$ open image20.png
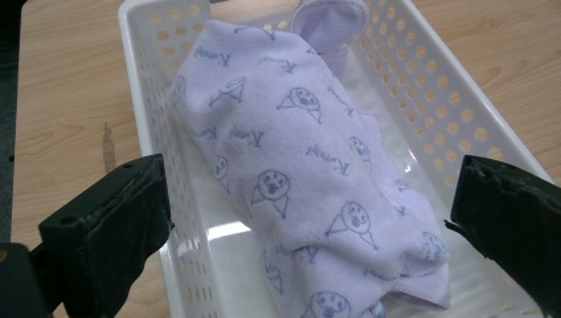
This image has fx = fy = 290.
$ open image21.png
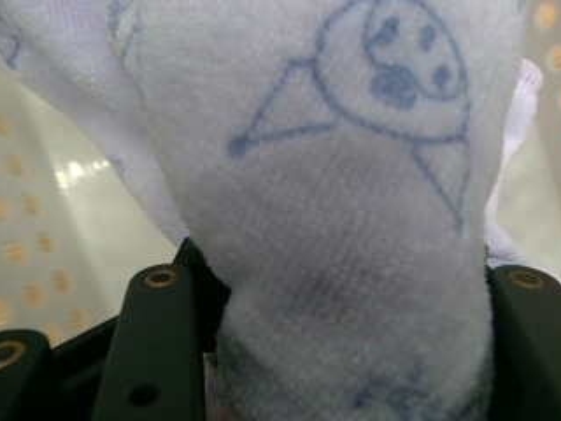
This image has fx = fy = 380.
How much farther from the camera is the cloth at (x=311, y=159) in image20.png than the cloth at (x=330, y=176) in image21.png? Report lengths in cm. 10.7 cm
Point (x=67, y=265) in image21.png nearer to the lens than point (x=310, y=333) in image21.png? no
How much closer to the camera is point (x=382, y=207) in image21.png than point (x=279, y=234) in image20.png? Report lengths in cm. 10.4 cm
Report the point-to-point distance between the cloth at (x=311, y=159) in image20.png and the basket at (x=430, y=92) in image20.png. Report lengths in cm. 12.2 cm
